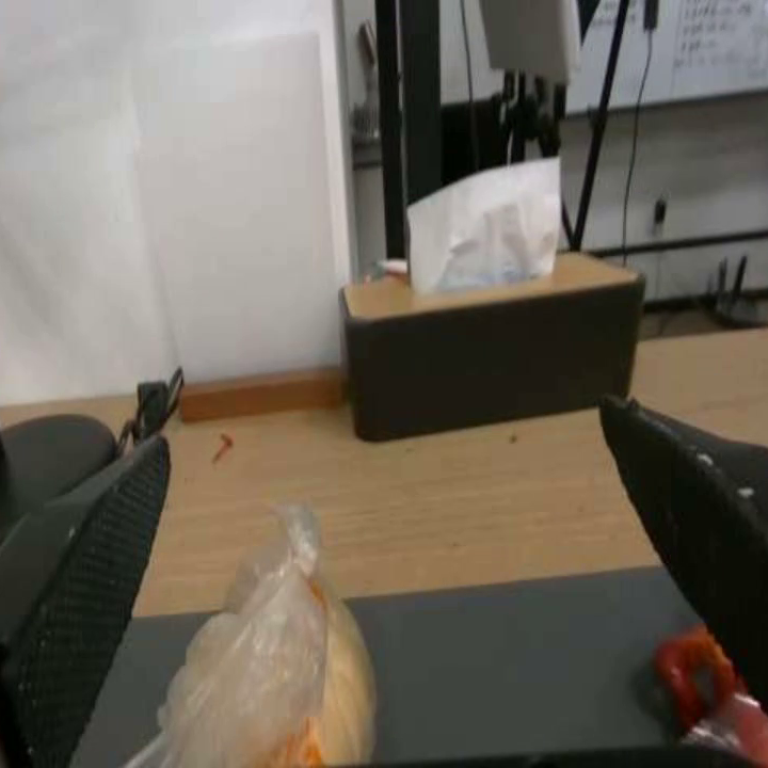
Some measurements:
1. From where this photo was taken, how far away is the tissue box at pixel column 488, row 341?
40.7 centimeters
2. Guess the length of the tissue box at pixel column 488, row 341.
23.8 centimeters
